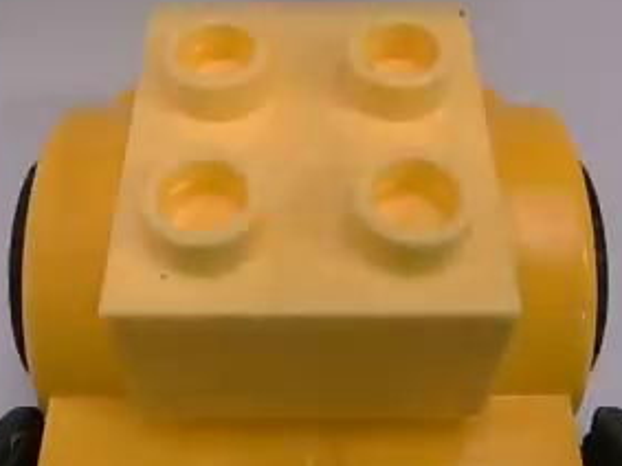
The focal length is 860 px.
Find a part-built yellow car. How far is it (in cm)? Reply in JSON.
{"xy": [306, 460], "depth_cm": 7.9}
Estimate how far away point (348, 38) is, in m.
0.082
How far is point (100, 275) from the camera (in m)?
0.082
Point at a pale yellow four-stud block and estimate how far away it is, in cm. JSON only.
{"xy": [306, 352], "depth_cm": 6.9}
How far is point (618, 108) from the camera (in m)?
0.141
